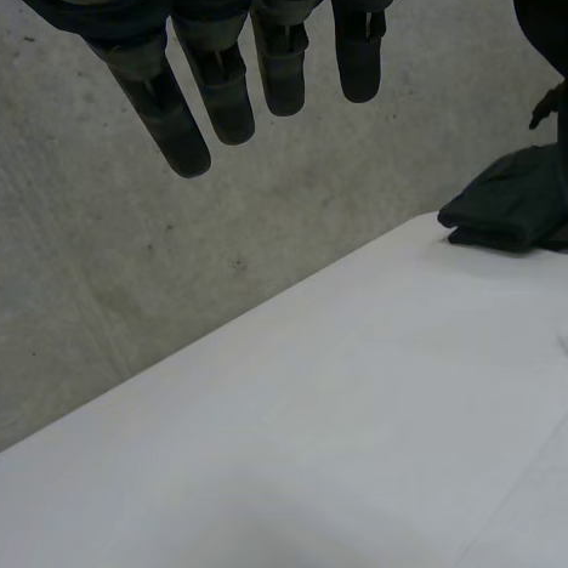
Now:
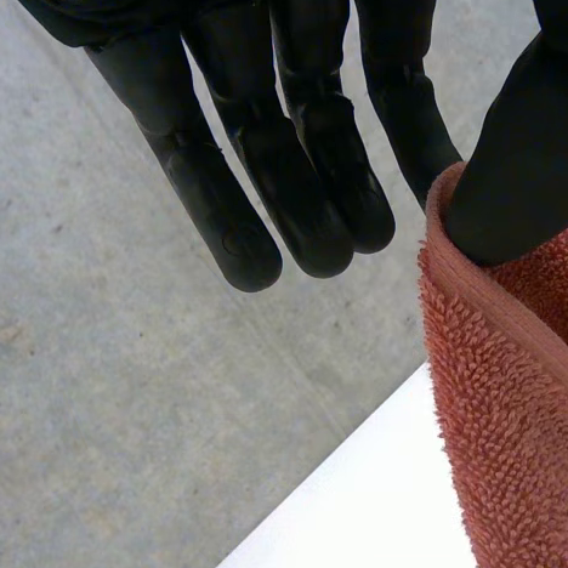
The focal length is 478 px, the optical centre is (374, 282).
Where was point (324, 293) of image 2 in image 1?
[143, 207]
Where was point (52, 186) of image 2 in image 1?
out of view
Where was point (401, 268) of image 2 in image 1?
[244, 206]
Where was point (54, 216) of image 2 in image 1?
out of view
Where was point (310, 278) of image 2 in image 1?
[129, 183]
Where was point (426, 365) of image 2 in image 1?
[246, 316]
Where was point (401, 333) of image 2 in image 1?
[226, 275]
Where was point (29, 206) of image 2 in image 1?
out of view
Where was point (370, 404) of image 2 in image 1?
[170, 346]
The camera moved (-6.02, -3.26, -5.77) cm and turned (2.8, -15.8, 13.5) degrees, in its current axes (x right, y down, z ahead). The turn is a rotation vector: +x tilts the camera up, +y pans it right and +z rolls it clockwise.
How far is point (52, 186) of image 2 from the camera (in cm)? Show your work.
Match in image 1: out of view, so can't triangulate
Estimated depth ~ 61.4 cm
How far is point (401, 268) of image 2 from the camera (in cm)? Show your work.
Match in image 1: (244, 206)
Lens distortion: small
Corrected for the turn = (244, 206) rotated by (-2.8, 15.8, -13.5) degrees = (367, 248)
Parallax in x = 367 - 401 = -34 px
Pixels from centre = 367 - 374 = -7 px
Depth = (focal length * move right - pixels from centre * move ahead) / parallax = (478 * (-6.02) - (-7) * (-5.77)) / (-34) = (-2877.56 - 40.39) / (-34) = -2917.95 / (-34) = 85.8 cm
